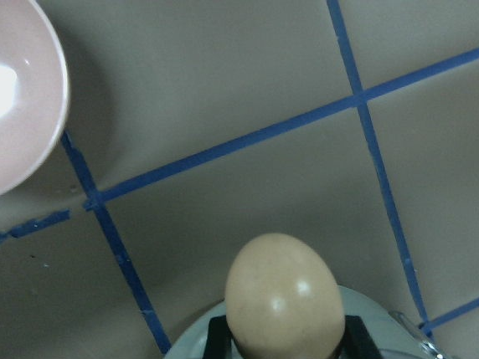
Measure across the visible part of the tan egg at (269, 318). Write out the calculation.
Real span ≈ 4.5 cm
Edge pixels: (232, 333), (338, 291)
Apparent span = √((338 − 232)² + (333 − 291)²) = 114 px
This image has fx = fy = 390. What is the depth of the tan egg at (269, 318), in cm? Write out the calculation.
Distance = focal length × real span ÷ apparent span = 390 × 4.5 ÷ 114 = 15.4 cm
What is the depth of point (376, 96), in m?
0.348
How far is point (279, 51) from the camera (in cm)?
32.4
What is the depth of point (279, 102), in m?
0.330
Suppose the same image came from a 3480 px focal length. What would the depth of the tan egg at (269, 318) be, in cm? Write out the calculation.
Distance = focal length × real span ÷ apparent span = 3480 × 4.5 ÷ 114 = 137.4 cm
